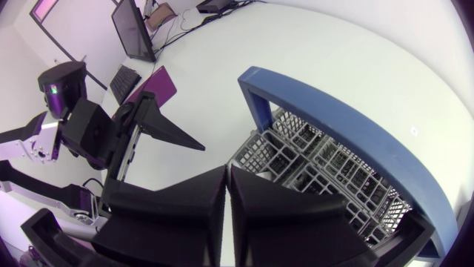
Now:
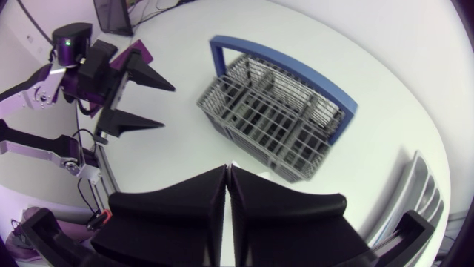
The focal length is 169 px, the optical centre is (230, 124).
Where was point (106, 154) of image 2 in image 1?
hidden
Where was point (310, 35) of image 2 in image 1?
[365, 51]
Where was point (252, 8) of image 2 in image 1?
[290, 20]
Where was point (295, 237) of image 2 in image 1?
on the gripper
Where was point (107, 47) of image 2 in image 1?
[130, 75]
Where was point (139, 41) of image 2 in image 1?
[162, 67]
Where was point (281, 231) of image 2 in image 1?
on the gripper
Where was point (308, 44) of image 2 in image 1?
[365, 64]
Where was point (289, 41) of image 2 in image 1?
[343, 61]
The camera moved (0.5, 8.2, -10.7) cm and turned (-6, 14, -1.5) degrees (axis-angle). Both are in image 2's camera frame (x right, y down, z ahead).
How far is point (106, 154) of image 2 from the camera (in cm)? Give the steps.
Same point in image 1: hidden, so can't triangulate
Estimated depth: about 41.9 cm
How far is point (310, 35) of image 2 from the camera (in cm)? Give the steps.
Same point in image 1: (365, 51)
Lens distortion: too large to triangulate
Estimated depth: about 46.6 cm
